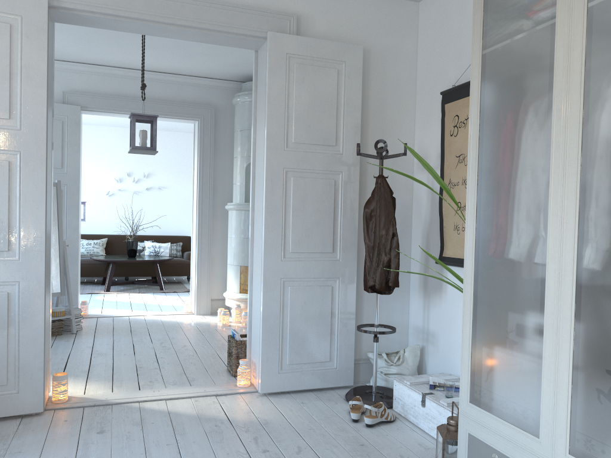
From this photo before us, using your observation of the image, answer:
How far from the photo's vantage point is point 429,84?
3.68 m

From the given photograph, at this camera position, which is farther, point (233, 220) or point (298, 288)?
point (233, 220)

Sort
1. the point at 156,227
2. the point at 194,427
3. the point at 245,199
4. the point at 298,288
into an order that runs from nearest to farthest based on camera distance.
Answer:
the point at 194,427, the point at 298,288, the point at 245,199, the point at 156,227

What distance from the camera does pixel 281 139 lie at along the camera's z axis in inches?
135

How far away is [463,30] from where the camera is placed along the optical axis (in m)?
3.32

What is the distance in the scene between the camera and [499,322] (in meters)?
4.28

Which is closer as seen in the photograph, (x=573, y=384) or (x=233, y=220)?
(x=573, y=384)

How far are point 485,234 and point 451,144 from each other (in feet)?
4.79

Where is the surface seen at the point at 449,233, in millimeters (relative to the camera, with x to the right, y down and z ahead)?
(922, -34, 3400)

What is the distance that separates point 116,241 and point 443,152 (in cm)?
748

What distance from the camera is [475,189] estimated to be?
204 centimetres

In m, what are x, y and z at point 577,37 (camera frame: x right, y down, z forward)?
(0.82, -0.60, 1.59)

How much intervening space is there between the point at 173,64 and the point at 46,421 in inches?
159

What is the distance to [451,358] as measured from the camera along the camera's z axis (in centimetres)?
339

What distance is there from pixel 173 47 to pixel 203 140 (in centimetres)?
132

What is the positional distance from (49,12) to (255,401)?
2611 millimetres

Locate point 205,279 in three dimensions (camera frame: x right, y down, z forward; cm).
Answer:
(-120, 50, 635)

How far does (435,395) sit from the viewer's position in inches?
115

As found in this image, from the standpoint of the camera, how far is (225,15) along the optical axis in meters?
3.32

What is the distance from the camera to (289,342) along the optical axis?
3.49 metres

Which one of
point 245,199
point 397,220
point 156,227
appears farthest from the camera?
point 156,227

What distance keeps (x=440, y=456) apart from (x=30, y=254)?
7.81 ft

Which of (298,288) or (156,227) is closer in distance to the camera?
(298,288)
